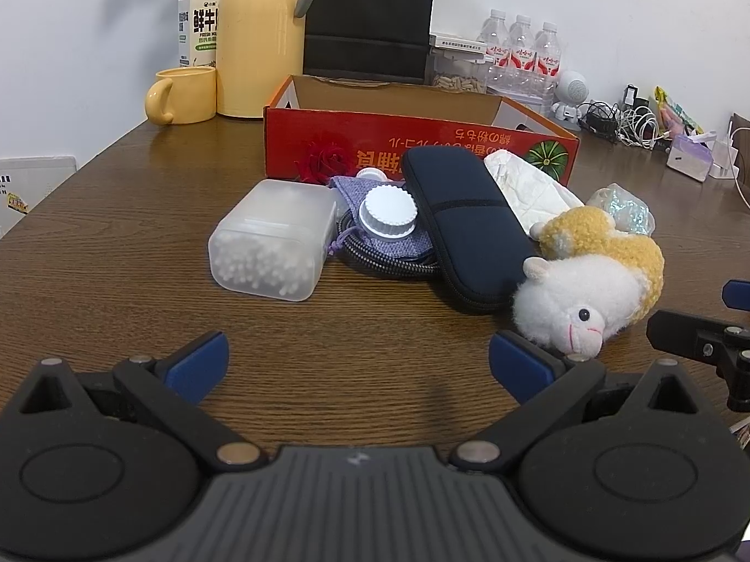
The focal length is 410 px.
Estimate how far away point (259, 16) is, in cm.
52.0
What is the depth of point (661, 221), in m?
0.414
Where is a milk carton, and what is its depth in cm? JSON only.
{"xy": [201, 23], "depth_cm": 58.5}
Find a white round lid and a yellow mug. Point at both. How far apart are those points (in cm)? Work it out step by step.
White round lid: at (388, 213), depth ≈ 27.8 cm
Yellow mug: at (184, 95), depth ≈ 53.9 cm
Gap across the image ≈ 33.5 cm
Depth gap = 53.9 − 27.8 = 26.1 cm
Distance = √(gap across the image² + depth gap²) = √(33.5² + 26.1²) = 42.5 cm
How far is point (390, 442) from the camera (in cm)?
16.2
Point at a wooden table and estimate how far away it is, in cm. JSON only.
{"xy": [88, 251], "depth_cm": 26.1}
